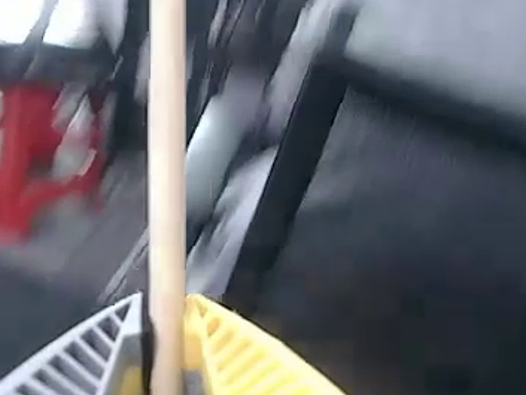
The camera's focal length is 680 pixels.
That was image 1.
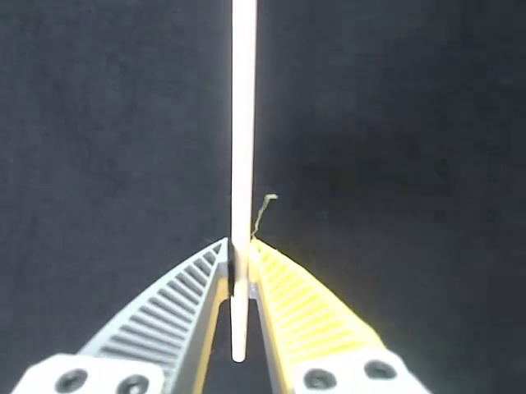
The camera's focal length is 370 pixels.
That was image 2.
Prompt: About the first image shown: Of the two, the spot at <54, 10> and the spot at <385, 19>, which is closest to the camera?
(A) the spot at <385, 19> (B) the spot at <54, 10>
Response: A

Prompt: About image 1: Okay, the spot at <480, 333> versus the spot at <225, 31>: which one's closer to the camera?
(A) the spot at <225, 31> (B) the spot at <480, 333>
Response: B

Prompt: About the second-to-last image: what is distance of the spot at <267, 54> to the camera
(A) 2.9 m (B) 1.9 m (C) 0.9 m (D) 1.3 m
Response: D

